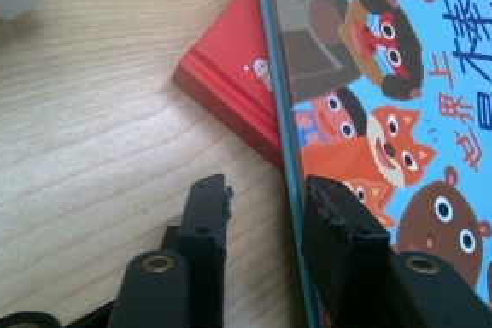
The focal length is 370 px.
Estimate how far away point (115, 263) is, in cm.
10.4
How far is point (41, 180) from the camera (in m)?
0.100
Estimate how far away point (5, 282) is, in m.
0.093
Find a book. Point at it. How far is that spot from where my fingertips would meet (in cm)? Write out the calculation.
Where the fingertips would meet: pixel (260, 226), depth ≈ 11.4 cm
Book: pixel (222, 69), depth ≈ 11.9 cm
Forward = object depth − fingertip depth = 11.9 − 11.4 = 0.5 cm
Right of the fingertips ≈ -1.2 cm
Down from the fingertips ≈ -5.0 cm
Total distance = √(forward² + right² + down²) = √(0.5² + (-1.2)² + (-5.0)²) = 5.2 cm
